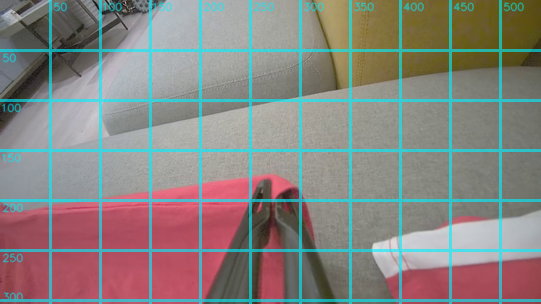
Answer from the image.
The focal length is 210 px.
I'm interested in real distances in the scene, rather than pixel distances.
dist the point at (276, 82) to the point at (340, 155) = 25.6 cm
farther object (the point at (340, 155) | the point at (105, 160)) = The point at (105, 160)
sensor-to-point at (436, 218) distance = 15.4 cm
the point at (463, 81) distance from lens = 24.4 cm
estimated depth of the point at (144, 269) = 17.9 cm
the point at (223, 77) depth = 41.3 cm
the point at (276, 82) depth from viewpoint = 40.3 cm
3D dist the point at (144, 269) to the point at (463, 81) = 40.1 cm
